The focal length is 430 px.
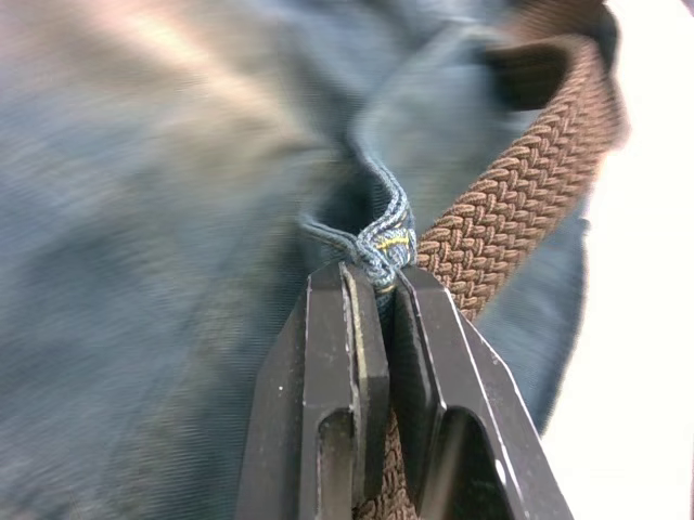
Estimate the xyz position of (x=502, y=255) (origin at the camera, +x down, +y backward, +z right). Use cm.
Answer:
(-0.1, -10.9, 4.0)

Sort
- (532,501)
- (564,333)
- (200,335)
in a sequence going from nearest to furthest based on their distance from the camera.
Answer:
(532,501) → (200,335) → (564,333)

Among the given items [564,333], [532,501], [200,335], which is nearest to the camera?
[532,501]

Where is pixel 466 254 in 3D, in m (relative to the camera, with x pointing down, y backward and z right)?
(-0.001, -0.104, 0.029)

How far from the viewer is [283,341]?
0.067 meters

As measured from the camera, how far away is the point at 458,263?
0.337 ft

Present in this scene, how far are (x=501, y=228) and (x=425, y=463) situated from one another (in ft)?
0.215

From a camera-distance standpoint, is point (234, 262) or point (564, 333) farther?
point (564, 333)

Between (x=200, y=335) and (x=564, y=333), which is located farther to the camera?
(x=564, y=333)

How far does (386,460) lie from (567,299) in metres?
0.127

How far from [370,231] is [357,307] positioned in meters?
0.025

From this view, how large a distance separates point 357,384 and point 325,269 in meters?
0.025

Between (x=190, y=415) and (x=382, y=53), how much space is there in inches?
5.86

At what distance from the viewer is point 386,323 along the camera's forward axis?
0.077 m

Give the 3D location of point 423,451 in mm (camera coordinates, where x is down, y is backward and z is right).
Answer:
(28, -61, 11)

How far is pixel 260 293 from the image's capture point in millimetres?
113

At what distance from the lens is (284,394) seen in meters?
0.060

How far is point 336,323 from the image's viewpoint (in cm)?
6.7

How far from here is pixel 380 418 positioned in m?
0.064

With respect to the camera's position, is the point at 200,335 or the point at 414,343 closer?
the point at 414,343

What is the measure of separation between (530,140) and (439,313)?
70 millimetres

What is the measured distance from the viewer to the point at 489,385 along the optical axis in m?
0.061

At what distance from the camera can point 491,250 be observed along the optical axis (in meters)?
0.107
